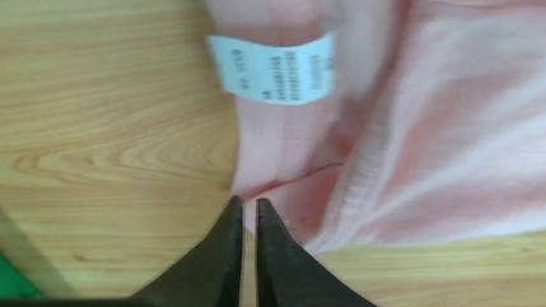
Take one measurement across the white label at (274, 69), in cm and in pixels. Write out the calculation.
Real span ≈ 3.4 cm
Opposite edges: (217, 71), (333, 68)
Apparent span = √((333 - 217)² + (71 - 68)²) = 116 px
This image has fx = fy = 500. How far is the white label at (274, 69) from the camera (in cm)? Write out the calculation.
Distance = focal length × real span / apparent span = 500 × 3.4 / 116 = 14.7 cm
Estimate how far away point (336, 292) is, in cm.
8.2
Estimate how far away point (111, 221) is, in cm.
22.8
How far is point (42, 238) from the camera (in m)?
0.24
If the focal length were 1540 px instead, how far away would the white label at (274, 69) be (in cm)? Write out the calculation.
Distance = focal length × real span / apparent span = 1540 × 3.4 / 116 = 45.1 cm
